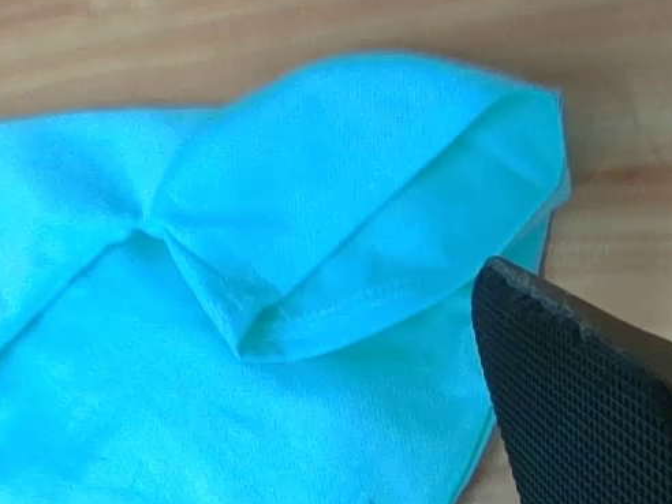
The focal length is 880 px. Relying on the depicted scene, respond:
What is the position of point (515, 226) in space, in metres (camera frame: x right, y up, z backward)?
(0.055, 0.009, -0.286)

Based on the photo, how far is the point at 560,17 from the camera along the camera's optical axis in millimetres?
294

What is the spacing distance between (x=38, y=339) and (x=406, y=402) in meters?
0.150

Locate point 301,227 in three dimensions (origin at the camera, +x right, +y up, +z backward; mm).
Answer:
(-13, 9, -302)

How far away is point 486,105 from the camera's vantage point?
0.275 m

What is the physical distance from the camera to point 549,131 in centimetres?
27.6

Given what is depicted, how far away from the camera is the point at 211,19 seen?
33.9cm

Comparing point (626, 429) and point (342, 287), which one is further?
point (342, 287)

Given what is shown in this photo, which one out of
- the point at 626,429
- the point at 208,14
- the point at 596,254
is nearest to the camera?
the point at 626,429

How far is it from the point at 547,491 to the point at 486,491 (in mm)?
190

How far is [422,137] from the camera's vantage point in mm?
283

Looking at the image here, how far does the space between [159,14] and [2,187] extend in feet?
0.320

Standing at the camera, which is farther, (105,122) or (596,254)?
(105,122)

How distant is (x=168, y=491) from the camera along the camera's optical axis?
0.326 metres

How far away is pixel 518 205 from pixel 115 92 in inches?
6.77

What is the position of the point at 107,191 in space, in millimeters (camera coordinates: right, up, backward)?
(-89, 23, -334)

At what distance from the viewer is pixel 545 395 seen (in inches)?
4.87

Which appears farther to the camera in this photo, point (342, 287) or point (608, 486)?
point (342, 287)

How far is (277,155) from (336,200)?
0.026m

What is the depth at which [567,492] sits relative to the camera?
118 millimetres

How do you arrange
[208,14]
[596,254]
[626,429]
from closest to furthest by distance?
[626,429], [596,254], [208,14]

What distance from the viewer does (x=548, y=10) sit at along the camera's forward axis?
295 mm

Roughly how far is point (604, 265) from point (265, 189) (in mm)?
112
